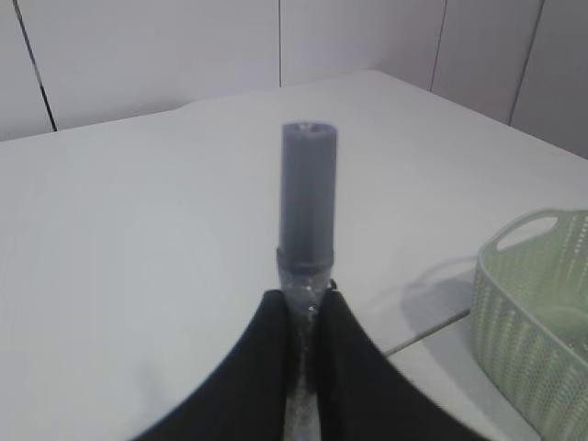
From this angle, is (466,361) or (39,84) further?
(39,84)

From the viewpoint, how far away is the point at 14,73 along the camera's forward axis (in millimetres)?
654

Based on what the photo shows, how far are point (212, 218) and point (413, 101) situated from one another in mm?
463

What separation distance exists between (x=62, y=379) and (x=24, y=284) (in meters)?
0.126

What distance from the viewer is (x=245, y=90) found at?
836 mm

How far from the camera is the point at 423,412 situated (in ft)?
0.223

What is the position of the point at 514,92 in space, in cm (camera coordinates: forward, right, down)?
(117.8, 56.8, -29.1)

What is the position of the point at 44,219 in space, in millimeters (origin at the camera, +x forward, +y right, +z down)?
(500, -274, 16)

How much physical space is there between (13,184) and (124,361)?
336 mm

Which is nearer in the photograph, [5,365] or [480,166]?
[5,365]

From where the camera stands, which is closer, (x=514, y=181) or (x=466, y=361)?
(x=466, y=361)

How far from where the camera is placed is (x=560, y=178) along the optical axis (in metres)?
0.575

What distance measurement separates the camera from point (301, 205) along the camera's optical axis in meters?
0.100

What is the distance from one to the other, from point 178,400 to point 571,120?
3.648ft

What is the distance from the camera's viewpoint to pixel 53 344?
1.182 ft

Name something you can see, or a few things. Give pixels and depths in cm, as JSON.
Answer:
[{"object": "colored glue tube", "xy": [308, 197], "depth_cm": 9.9}]

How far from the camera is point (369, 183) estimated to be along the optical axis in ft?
1.854

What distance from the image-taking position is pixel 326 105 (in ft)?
2.550
